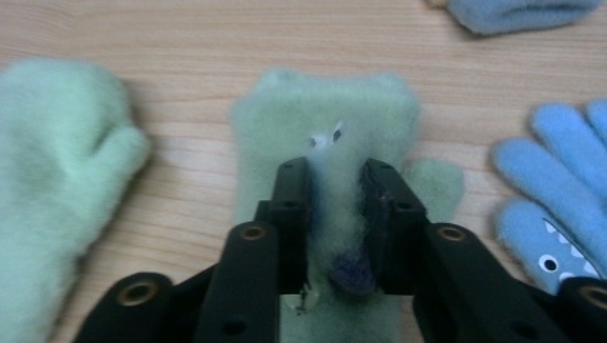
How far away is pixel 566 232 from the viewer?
10.3 centimetres

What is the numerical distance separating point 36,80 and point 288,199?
12.8cm

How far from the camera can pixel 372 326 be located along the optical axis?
0.080m

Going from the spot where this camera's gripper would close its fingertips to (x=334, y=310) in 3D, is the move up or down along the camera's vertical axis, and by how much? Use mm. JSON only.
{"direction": "down", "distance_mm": 30}

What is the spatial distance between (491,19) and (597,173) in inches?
2.97

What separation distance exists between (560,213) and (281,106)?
3.93 inches

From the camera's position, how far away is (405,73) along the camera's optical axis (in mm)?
144

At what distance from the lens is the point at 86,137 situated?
119 mm

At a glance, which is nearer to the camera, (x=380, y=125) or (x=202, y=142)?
(x=380, y=125)

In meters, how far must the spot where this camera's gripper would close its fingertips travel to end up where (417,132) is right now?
0.049

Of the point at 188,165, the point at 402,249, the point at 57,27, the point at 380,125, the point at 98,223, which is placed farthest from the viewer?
the point at 57,27

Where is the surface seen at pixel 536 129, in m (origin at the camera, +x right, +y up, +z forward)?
(0.092, 0.017, 0.122)

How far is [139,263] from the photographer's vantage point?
11.9cm

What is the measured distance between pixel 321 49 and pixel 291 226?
0.115m

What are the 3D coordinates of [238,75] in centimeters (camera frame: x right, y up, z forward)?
(-3.2, 4.7, 15.2)

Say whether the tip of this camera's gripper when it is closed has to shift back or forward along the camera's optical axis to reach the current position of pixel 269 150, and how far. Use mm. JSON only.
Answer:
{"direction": "back", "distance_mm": 17}

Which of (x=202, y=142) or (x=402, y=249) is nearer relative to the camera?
(x=402, y=249)

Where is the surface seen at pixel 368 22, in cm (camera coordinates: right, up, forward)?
(3.4, 7.6, 15.8)

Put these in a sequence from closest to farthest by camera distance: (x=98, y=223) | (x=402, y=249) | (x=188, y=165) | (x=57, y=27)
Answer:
(x=402, y=249)
(x=98, y=223)
(x=188, y=165)
(x=57, y=27)

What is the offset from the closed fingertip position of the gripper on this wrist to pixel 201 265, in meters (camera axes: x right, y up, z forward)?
(-0.047, -0.029, 0.005)

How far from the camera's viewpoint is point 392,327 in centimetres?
8.2

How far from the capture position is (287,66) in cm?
15.2

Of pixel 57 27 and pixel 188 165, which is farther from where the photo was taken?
pixel 57 27

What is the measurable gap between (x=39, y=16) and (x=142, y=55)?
3.22 inches

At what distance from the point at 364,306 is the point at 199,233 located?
7.1 centimetres

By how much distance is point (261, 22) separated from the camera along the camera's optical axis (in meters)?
0.166

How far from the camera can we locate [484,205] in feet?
0.380
